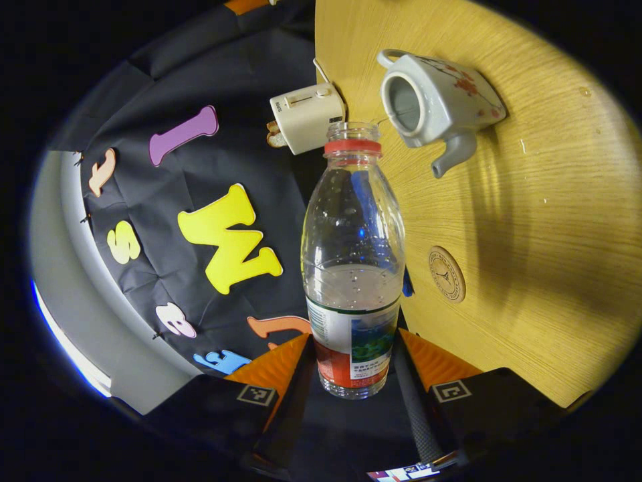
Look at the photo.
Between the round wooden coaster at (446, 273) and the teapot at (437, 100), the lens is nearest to the teapot.
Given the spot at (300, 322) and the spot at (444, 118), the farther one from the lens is the spot at (300, 322).
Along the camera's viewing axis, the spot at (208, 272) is 27.6 inches out.
